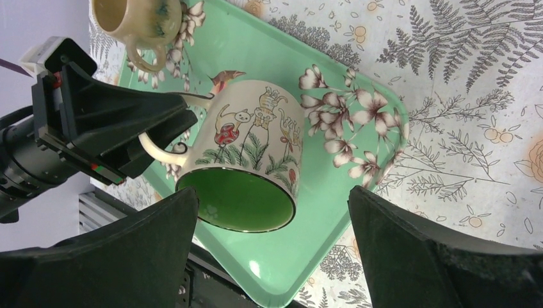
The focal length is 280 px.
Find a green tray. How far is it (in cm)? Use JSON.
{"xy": [270, 261], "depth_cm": 36.3}
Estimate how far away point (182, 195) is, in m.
0.13
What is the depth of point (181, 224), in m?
0.12
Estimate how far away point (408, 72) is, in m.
0.26
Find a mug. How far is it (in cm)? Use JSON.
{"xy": [240, 162], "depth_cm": 19.1}
